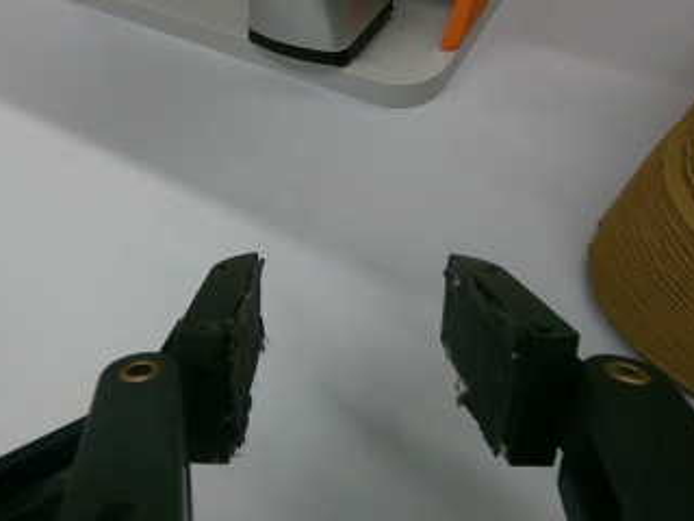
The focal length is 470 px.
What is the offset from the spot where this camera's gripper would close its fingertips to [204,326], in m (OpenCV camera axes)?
(-0.022, 0.004, -0.043)

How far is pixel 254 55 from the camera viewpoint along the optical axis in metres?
0.214

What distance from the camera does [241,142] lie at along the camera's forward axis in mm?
193

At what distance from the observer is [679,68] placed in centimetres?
21.3

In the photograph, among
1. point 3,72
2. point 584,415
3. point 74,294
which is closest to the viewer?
point 584,415

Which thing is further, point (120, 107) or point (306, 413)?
point (120, 107)

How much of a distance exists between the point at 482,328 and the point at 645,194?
0.082 m

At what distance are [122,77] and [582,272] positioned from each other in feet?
0.697

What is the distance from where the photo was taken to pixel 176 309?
0.505 feet

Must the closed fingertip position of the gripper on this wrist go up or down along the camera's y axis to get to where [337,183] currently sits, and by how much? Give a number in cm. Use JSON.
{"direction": "up", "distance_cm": 3.6}

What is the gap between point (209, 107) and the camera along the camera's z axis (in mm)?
204

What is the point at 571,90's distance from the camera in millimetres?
207

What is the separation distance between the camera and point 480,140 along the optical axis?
0.192 meters

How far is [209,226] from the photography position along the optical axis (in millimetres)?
171

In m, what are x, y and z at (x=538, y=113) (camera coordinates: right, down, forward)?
(0.078, -0.060, 0.199)

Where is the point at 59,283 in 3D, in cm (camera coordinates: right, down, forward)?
(-10.1, 0.8, 15.9)

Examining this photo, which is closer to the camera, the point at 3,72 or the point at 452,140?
the point at 452,140

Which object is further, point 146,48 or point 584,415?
point 146,48

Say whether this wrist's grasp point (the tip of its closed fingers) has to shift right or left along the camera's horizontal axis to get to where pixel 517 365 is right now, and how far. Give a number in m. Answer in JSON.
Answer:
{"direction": "right", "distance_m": 0.025}

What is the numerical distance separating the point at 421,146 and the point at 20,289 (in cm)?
15.9

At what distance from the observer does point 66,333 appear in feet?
0.489

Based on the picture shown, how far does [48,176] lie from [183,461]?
0.584 ft

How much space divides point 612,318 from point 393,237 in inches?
2.80

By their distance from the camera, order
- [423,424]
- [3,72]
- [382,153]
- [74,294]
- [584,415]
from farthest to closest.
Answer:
[3,72], [382,153], [74,294], [423,424], [584,415]

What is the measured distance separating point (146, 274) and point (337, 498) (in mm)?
96

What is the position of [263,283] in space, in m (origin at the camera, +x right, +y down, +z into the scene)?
(-0.029, 0.008, 0.159)

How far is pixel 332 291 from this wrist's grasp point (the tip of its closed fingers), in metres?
0.045
